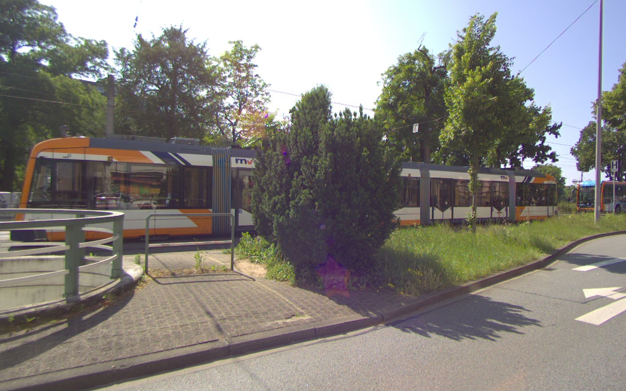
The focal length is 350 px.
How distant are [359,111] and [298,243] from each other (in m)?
2.70

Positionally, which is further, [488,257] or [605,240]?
[605,240]

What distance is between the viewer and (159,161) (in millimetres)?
11660

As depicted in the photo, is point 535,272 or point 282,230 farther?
point 535,272

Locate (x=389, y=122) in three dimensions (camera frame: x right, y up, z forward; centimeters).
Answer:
(679, 629, 3174)

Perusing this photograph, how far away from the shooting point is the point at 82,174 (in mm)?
10558

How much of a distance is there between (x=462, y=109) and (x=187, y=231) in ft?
31.8

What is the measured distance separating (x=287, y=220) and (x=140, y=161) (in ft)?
25.2

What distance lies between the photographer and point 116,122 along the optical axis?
68.8 ft

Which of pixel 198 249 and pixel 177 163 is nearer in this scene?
pixel 198 249

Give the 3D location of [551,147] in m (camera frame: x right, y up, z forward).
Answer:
(37.50, 7.23, 56.67)

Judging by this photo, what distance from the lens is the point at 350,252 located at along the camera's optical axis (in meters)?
5.88

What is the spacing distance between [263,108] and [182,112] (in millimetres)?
14320

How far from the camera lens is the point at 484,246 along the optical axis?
8283 millimetres

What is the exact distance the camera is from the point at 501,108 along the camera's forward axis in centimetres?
1095

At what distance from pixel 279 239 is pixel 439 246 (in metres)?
3.61

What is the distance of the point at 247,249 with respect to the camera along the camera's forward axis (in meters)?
8.33

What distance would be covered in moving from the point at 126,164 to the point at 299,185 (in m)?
7.52

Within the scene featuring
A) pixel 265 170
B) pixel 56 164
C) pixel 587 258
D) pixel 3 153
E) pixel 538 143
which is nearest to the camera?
pixel 265 170

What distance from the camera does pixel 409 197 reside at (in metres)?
18.0

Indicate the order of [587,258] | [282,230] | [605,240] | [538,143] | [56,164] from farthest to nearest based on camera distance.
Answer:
[538,143]
[605,240]
[56,164]
[587,258]
[282,230]

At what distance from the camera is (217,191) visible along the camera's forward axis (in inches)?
502

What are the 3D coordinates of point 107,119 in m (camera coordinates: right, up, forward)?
(-10.38, 3.68, 17.62)
